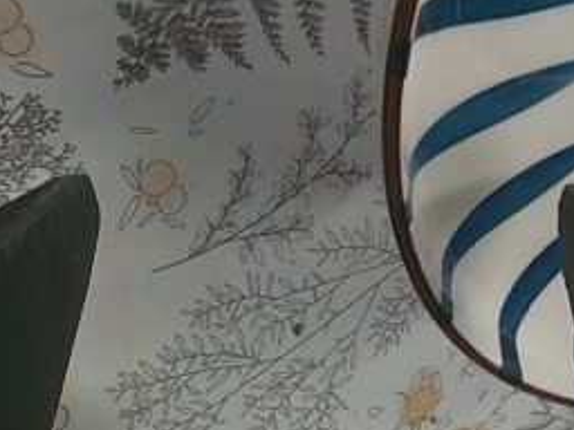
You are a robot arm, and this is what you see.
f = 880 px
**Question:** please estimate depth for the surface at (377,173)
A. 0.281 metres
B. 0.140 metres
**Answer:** A.

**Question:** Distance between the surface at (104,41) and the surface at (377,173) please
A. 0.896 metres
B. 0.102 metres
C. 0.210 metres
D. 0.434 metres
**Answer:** B.

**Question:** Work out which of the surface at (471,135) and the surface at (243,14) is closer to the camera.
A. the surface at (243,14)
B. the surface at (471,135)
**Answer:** B.

